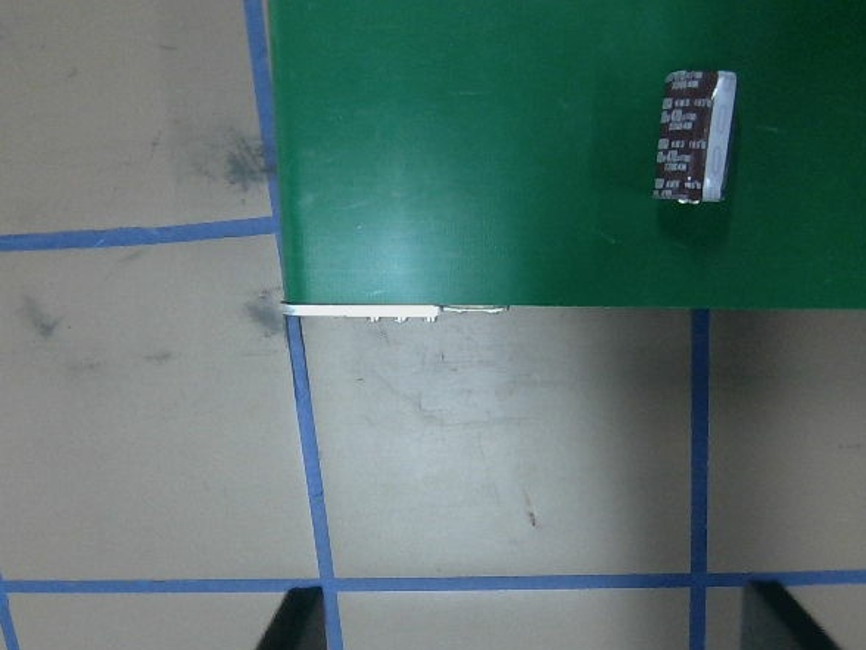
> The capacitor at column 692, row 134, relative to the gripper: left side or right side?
Right.
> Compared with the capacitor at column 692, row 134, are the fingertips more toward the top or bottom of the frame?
Bottom.
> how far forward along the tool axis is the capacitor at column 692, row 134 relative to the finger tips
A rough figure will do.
15 cm.
